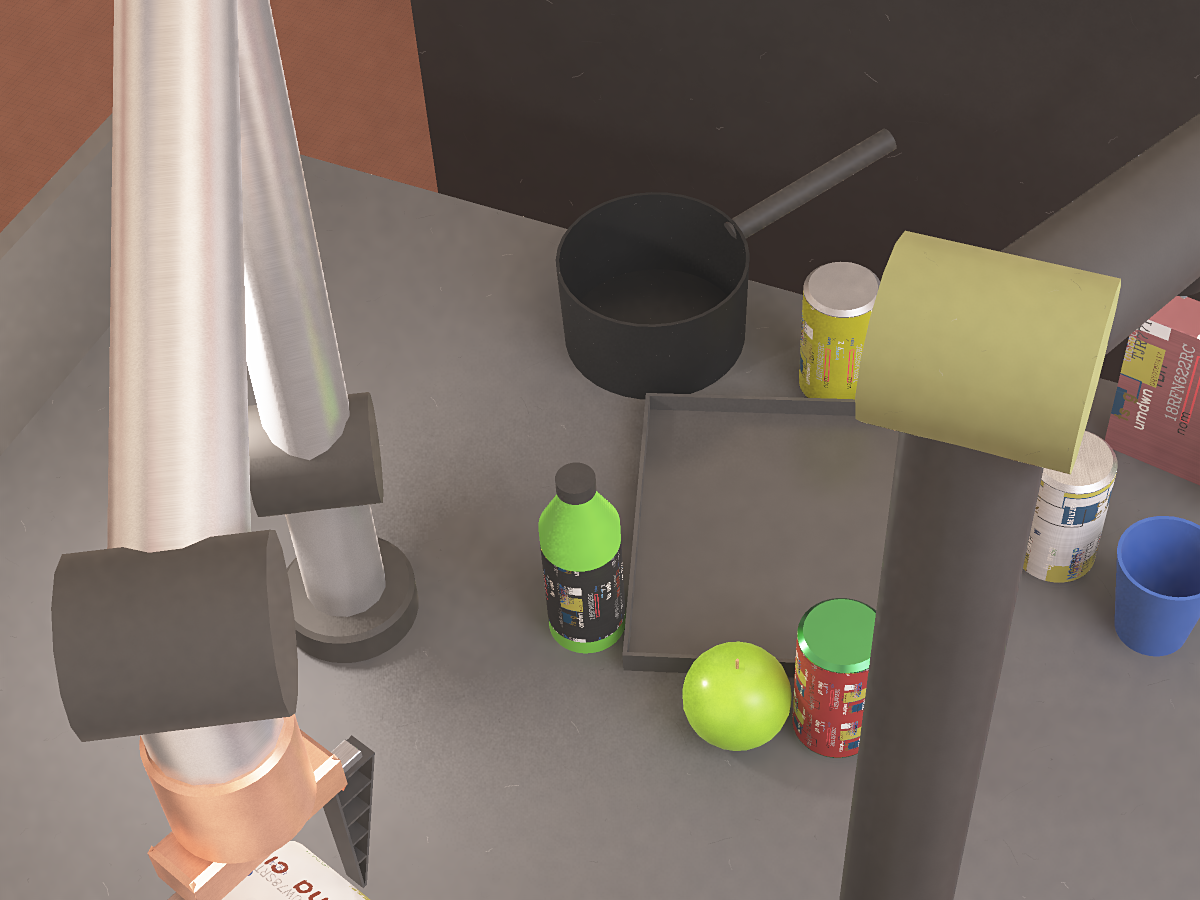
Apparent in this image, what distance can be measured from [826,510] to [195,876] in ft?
2.652

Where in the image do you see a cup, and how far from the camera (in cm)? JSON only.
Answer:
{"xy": [1162, 571], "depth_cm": 151.4}

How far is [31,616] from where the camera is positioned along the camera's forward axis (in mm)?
1579

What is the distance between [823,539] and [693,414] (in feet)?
0.577

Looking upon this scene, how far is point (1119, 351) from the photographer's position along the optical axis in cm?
213.2

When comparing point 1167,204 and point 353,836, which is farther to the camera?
point 353,836

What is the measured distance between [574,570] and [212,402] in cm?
60.8

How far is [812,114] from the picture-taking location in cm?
207.3

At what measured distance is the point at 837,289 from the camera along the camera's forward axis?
1611 mm

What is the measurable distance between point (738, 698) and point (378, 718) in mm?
289

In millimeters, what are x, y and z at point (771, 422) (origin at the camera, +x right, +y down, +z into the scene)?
(149, -24, 1676)

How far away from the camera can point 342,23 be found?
336.2cm

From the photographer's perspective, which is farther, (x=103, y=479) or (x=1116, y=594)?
(x=103, y=479)

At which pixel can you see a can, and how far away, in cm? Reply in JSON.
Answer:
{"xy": [1071, 514], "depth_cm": 148.3}

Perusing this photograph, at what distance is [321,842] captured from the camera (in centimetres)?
143.0

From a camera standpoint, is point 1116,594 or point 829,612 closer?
point 829,612

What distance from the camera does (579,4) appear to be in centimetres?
210.1

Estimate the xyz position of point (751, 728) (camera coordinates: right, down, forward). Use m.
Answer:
(0.112, 0.205, 1.418)

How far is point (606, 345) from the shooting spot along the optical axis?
65.54 inches
